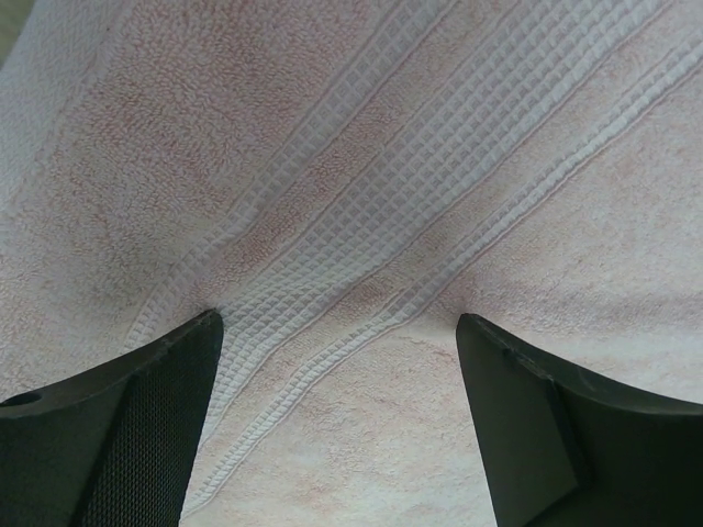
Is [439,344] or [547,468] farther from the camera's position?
[439,344]

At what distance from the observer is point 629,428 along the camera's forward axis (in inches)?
2.40

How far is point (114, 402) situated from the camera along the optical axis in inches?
3.16

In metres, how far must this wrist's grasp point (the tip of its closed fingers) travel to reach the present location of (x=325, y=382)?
0.03

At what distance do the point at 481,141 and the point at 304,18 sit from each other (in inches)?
2.30

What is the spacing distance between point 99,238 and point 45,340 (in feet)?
0.15

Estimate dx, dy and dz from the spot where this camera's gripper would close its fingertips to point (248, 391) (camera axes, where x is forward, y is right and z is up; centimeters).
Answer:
(1.4, -3.6, -2.9)

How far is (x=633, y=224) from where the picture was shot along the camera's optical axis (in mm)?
146

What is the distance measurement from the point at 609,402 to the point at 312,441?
0.14 m

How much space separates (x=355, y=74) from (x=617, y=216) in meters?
0.10

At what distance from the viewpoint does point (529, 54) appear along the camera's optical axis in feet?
0.38

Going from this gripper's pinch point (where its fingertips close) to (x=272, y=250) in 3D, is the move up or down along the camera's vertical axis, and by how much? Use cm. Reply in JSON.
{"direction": "up", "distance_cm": 2.3}

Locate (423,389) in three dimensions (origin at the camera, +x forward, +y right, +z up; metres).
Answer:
(0.173, 0.028, -0.050)

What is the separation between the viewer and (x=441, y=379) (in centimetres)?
17.1

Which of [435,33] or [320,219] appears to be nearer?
[435,33]

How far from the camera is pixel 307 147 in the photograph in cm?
12.0

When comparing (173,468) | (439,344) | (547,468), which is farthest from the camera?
(439,344)

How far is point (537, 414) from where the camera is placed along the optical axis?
0.294 feet

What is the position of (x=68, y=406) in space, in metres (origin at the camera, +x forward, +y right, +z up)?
(0.069, -0.046, -0.023)

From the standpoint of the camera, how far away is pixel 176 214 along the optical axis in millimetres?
128

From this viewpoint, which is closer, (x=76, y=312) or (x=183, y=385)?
(x=183, y=385)

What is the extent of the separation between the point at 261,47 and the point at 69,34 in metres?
0.04

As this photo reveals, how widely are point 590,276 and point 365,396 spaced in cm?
9.6

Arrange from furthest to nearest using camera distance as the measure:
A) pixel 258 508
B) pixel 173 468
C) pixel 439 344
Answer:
pixel 258 508, pixel 439 344, pixel 173 468

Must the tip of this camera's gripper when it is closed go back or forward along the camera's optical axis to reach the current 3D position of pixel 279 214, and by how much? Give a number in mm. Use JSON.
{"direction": "back", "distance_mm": 20}

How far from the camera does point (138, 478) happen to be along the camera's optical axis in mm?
90

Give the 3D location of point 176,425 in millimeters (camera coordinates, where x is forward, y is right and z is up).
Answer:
(109, -45, -41)
